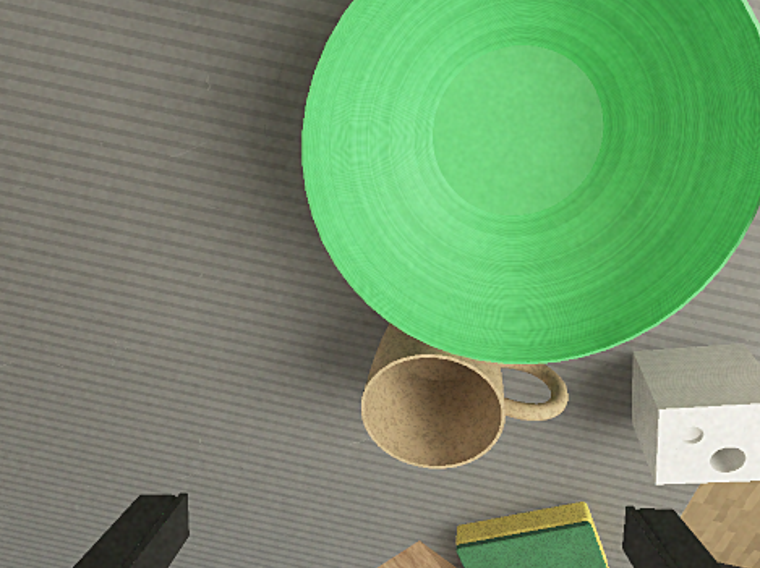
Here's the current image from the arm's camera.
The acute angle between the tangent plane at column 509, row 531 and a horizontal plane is 88 deg.
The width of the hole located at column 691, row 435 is 1.3 cm.
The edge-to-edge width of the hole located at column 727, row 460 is 2.0 cm.
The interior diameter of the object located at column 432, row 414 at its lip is 7.7 cm.
